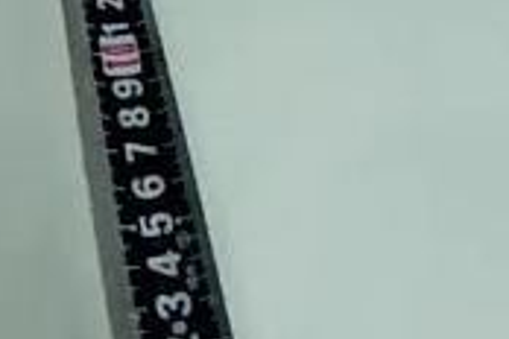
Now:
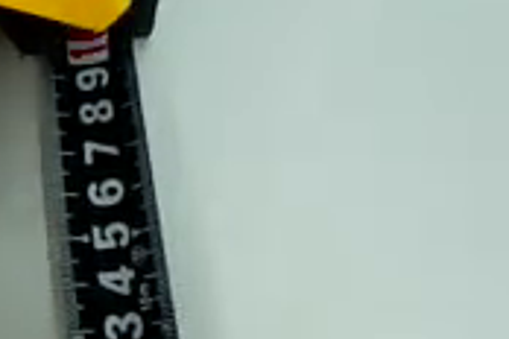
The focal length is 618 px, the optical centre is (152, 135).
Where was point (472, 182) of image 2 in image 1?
out of view
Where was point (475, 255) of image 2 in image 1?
out of view
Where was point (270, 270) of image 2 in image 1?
out of view
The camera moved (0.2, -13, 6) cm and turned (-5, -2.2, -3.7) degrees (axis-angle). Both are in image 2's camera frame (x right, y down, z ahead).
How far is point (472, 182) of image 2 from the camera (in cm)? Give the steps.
Match in image 1: out of view, so can't triangulate
Depth by eye: about 14.7 cm
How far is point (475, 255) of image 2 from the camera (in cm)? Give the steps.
Match in image 1: out of view, so can't triangulate
Depth by eye: about 13.9 cm
